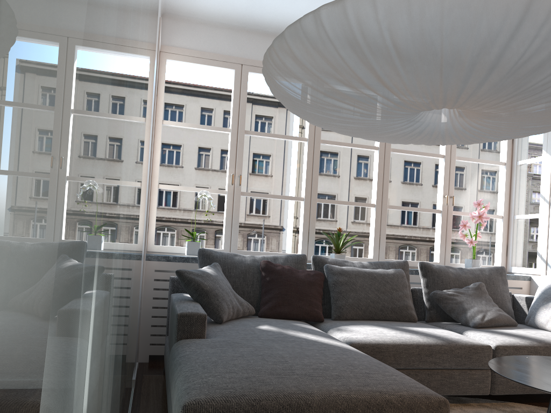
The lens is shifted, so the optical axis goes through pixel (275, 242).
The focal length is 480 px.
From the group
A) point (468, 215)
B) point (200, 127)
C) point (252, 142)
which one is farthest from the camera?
point (252, 142)

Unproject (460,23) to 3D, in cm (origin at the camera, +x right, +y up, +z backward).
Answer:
(50, 59, -128)

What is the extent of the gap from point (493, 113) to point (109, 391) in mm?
1575

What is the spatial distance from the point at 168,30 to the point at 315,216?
198cm

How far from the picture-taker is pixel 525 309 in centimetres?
393

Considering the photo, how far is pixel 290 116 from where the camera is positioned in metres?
57.8

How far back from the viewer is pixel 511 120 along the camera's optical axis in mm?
1808

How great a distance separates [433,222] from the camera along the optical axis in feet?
168

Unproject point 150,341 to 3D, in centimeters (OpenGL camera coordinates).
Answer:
(-94, -74, -358)

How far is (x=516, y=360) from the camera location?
214 centimetres

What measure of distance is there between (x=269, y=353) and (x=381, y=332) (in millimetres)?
1093

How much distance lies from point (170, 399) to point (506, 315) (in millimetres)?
2607

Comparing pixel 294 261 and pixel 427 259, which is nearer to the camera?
pixel 294 261

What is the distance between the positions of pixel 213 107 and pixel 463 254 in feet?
111

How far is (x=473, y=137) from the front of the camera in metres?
2.08

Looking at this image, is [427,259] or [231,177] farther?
[427,259]

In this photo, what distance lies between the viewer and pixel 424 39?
1.34m

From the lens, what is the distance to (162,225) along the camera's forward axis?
59.7 m

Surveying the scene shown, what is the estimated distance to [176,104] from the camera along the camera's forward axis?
59.4m

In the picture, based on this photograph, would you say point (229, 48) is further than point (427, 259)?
No

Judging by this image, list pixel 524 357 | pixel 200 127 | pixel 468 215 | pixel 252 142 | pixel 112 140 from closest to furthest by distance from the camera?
pixel 112 140, pixel 524 357, pixel 200 127, pixel 468 215, pixel 252 142

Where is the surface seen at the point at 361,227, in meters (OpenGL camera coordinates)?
(9.69, 1.63, -53.38)

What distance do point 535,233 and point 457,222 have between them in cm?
900
